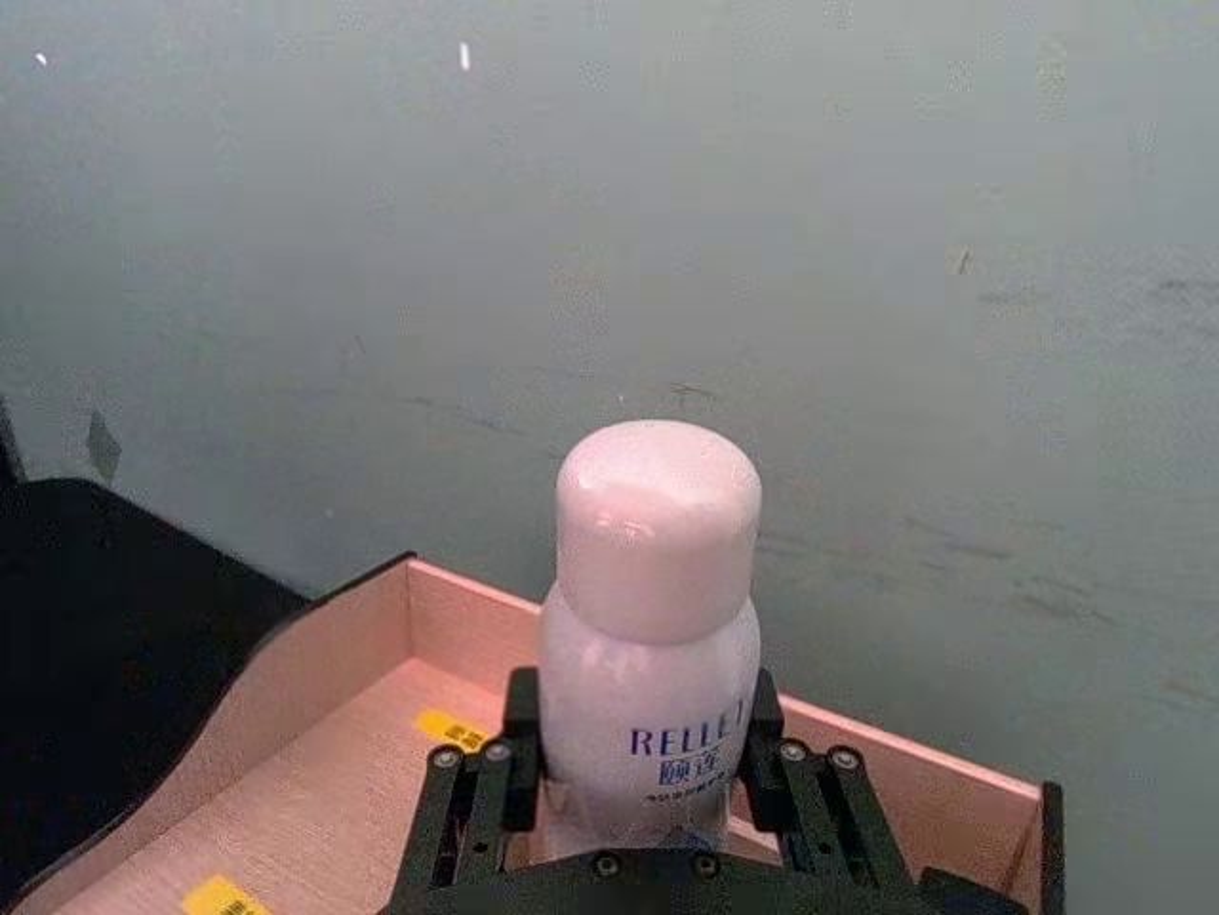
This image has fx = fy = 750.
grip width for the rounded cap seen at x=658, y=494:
0.03 meters
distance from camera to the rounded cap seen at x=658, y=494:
0.11 meters
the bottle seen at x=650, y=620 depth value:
0.12 meters
